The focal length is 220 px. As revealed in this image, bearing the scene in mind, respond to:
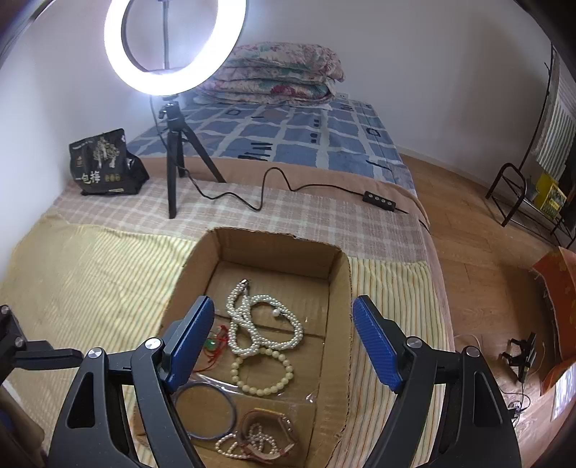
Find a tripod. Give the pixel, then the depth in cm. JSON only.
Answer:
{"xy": [176, 144], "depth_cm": 32.2}

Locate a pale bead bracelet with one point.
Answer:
[262, 373]

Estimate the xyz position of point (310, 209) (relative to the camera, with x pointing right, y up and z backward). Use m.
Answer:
(0.048, 0.053, -0.387)

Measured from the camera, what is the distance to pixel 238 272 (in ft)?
0.935

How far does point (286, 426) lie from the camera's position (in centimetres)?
14.8

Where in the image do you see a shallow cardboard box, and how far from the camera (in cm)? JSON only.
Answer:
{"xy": [338, 273], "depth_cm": 25.3}

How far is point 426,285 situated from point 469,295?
2.152 ft

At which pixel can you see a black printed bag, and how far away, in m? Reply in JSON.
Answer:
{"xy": [104, 162], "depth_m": 0.354}

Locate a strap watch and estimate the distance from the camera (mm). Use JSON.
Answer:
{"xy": [273, 424], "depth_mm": 164}

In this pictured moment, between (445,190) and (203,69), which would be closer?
(203,69)

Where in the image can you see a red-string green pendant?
(212, 343)

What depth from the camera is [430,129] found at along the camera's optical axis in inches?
46.56

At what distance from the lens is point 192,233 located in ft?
1.102

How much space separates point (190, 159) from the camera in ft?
1.632

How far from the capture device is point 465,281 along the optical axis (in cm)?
67.6

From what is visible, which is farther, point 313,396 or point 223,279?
point 223,279

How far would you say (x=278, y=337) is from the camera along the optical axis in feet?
0.767

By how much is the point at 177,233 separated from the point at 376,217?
349mm

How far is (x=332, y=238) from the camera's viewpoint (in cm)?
34.5

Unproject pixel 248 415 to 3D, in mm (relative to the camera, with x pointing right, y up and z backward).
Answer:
(-36, -177, -170)

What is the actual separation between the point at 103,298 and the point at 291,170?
437 millimetres

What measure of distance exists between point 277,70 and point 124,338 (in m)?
1.060

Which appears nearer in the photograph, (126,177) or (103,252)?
(103,252)
